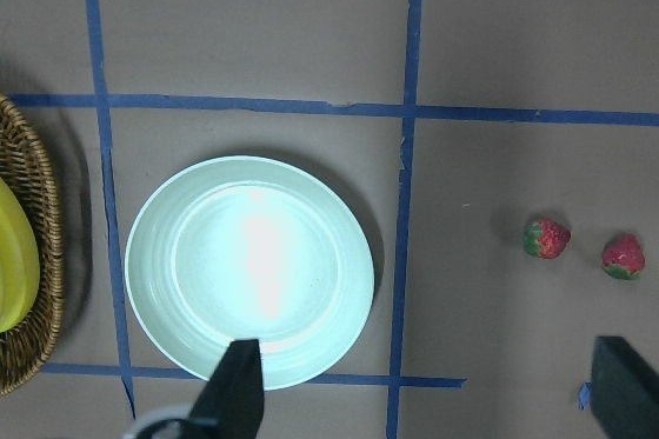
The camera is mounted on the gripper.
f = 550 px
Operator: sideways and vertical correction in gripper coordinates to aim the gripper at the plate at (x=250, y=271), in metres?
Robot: Left by 0.13 m, then down by 0.06 m
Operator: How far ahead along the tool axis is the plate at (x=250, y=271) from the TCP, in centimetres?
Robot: 29 cm
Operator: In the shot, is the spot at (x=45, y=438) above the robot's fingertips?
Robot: No
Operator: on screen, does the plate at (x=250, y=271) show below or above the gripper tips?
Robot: Above
